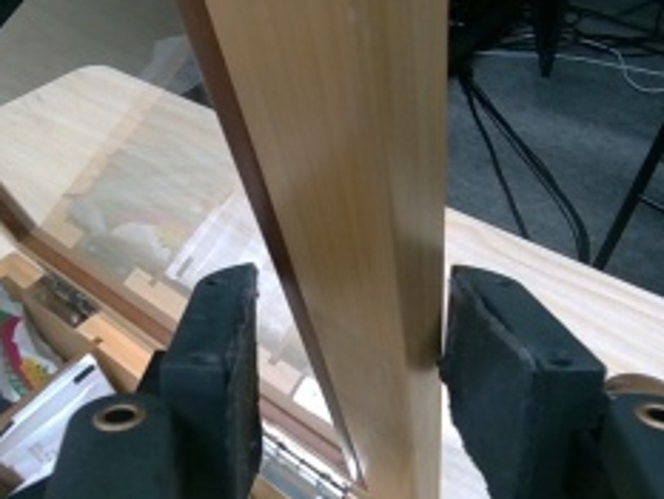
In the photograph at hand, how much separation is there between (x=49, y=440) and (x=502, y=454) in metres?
0.212

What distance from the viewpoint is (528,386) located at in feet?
0.231

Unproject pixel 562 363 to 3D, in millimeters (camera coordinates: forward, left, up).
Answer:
(70, -26, -13)

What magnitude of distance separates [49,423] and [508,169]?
4.559 ft

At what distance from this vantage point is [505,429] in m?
0.077

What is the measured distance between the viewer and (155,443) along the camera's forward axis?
0.061 m

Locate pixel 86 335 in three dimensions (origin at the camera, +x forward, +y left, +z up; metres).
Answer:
(0.256, 0.104, -0.036)

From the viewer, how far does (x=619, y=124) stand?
163.0 centimetres

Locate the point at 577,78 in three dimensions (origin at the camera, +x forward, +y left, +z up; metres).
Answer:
(1.803, -0.690, 0.482)

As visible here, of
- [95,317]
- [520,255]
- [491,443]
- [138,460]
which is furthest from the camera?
[520,255]

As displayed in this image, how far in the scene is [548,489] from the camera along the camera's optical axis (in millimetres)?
74

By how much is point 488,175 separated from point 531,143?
0.582 ft

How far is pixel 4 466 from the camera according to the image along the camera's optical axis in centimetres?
22.5

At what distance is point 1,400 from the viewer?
233 mm

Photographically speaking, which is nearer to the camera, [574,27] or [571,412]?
[571,412]

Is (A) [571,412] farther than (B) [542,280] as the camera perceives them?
No

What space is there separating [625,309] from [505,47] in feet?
5.704

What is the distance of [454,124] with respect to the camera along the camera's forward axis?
5.359 feet

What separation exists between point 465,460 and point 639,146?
147.2 cm

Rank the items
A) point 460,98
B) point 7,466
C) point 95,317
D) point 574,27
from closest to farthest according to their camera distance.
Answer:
1. point 7,466
2. point 95,317
3. point 460,98
4. point 574,27

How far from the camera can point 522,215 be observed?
138.0 cm

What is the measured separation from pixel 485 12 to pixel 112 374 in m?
1.854

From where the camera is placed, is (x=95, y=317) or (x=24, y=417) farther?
(x=95, y=317)
